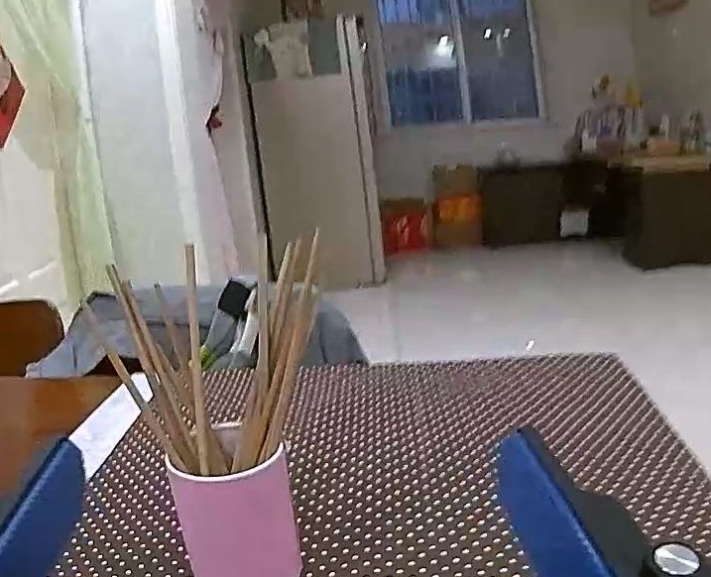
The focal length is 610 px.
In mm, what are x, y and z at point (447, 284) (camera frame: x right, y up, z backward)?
(591, 28, -3897)

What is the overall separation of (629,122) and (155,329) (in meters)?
4.66

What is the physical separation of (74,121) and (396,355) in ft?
5.70

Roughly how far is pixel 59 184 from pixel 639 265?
3.35 m

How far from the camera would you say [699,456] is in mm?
1653

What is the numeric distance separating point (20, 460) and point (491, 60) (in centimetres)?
483.5

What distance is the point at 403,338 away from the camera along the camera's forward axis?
118.69 inches

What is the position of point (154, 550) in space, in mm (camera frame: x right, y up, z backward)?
(-154, -209, -433)

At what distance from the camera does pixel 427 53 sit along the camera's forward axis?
4687 millimetres

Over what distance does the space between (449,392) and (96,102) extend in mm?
2121

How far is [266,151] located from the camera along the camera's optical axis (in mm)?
3796

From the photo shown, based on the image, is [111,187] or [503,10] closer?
[111,187]

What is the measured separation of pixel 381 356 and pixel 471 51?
301.2 centimetres

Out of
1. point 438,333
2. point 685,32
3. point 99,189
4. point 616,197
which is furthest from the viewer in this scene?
point 616,197

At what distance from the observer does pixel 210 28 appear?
9.402ft

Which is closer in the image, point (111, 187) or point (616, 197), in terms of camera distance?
point (111, 187)

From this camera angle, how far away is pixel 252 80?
3708 mm

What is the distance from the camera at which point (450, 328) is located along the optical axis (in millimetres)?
3087

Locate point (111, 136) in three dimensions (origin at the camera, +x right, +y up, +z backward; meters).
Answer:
(-0.975, 0.617, -2.281)

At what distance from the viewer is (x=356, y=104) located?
3704 mm

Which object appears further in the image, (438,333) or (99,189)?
(438,333)

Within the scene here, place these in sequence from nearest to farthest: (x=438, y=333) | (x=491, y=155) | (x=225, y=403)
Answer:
(x=225, y=403) < (x=438, y=333) < (x=491, y=155)

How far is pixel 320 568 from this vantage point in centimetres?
41.6
